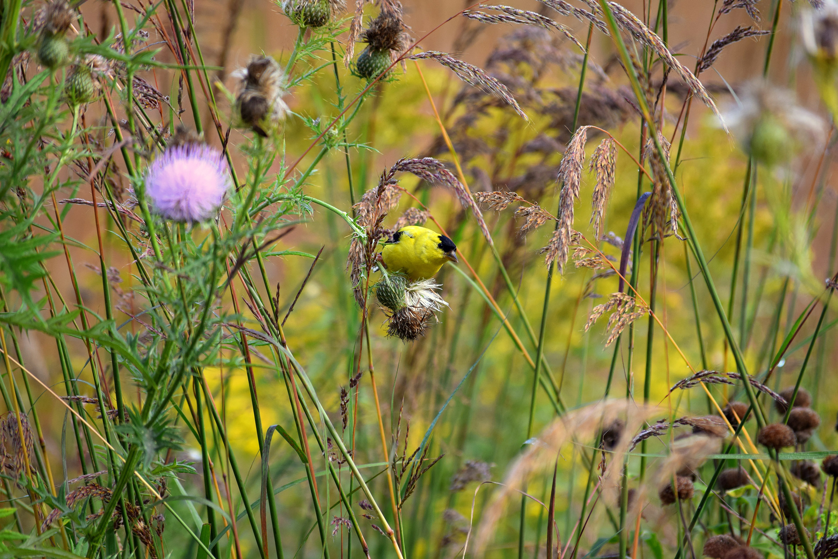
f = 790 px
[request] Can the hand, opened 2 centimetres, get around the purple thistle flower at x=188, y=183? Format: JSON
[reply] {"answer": false}
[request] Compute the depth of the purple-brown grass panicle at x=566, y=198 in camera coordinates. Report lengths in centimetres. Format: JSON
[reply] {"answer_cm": 60.4}
